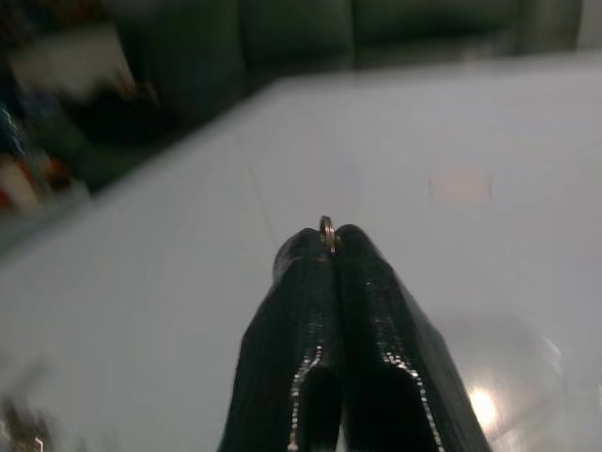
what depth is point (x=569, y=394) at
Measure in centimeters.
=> I'd estimate 14.7 centimeters.
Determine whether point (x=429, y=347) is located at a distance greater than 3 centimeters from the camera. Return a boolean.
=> true
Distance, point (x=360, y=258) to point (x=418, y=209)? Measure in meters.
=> About 0.204 meters, straight-line.
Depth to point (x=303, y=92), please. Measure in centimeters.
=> About 85.3 centimeters.
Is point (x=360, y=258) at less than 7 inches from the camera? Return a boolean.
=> true
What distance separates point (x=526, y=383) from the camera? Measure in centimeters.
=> 15.4 centimeters.
